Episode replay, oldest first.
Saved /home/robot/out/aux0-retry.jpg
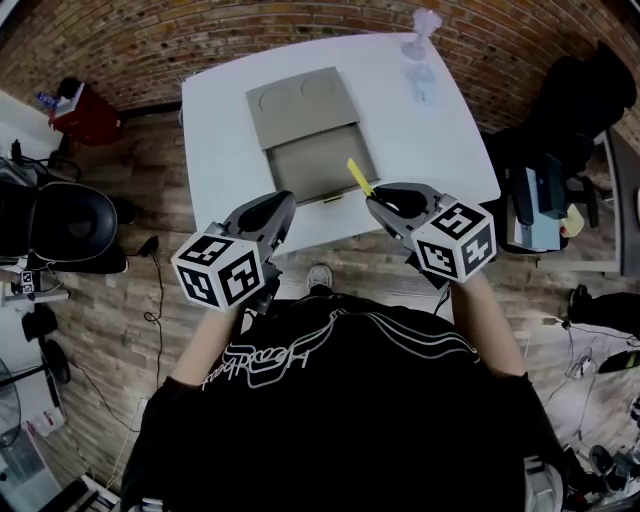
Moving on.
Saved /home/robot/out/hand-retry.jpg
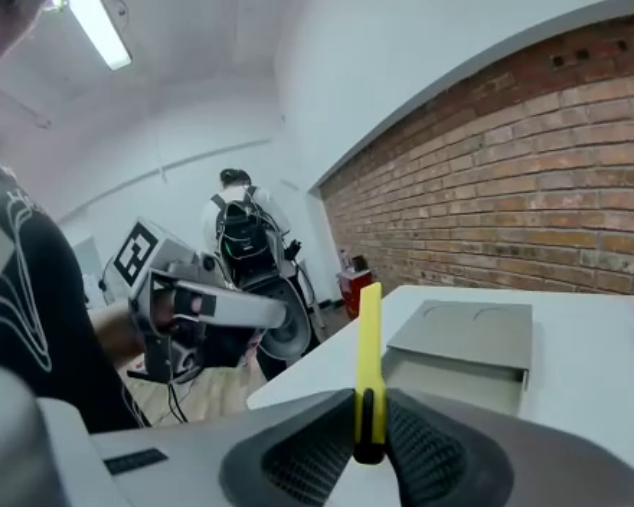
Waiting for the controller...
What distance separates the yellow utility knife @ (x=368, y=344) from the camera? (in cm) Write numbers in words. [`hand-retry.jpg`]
Eleven centimetres.
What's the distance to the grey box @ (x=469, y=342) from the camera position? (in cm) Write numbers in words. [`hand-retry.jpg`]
Twenty-six centimetres.
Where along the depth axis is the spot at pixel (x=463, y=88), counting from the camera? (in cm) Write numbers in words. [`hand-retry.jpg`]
Fifty-seven centimetres.
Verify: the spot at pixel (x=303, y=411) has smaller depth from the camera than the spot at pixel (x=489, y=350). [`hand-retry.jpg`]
Yes.
